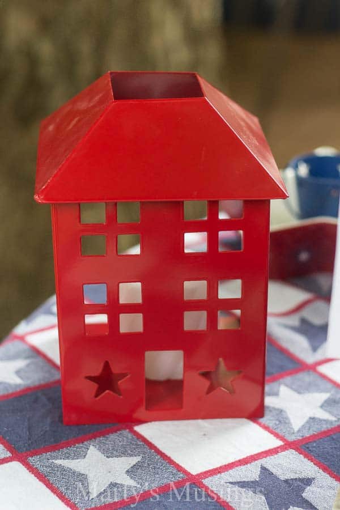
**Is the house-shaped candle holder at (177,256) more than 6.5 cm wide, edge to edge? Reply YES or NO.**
YES

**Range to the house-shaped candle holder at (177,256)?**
approximately 66.6 cm

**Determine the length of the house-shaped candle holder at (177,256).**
approximately 24.3 cm

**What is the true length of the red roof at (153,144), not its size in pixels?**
approximately 15.3 cm

